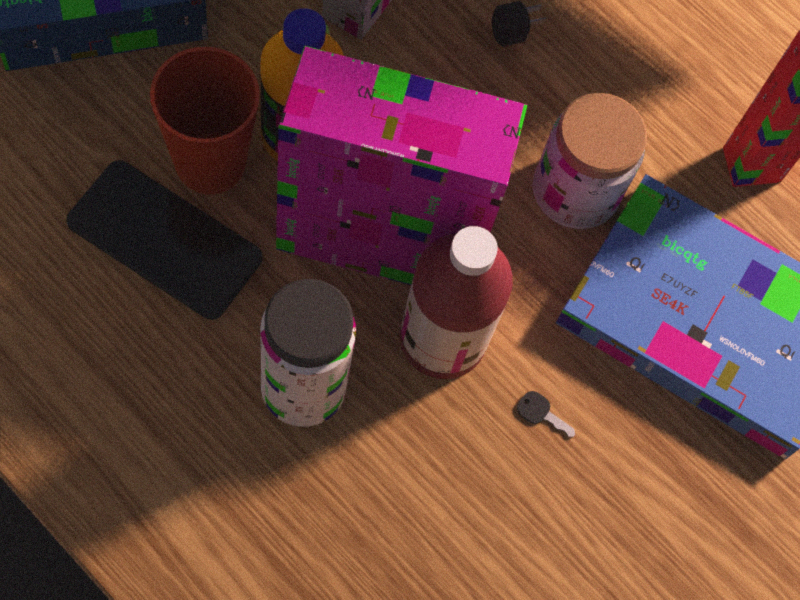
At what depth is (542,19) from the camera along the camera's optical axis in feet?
3.869

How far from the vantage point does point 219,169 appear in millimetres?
1075

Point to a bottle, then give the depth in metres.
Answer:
[455,303], 0.963 metres

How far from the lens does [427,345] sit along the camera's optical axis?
1032 millimetres

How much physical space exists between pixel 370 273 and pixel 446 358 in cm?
10.9

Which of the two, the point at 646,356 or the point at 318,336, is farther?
the point at 646,356

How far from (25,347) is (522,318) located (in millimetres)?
379

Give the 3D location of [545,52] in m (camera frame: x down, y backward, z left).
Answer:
(-0.209, -1.200, -0.123)

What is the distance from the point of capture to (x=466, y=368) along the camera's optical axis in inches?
42.28

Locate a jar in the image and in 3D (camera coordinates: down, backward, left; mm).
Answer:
[589, 160], at (-103, -1049, -140)

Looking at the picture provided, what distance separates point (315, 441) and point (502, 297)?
0.626 ft

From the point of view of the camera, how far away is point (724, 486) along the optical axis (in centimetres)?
107.6

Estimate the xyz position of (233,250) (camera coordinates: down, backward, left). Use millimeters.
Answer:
(-38, -1101, 129)

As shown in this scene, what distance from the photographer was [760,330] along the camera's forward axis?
3.580 ft

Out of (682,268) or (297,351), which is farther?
(682,268)

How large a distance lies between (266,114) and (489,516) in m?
0.347

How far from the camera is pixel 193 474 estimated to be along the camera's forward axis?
104.3cm

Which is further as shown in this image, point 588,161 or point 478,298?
point 588,161

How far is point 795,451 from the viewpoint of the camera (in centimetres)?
106.6
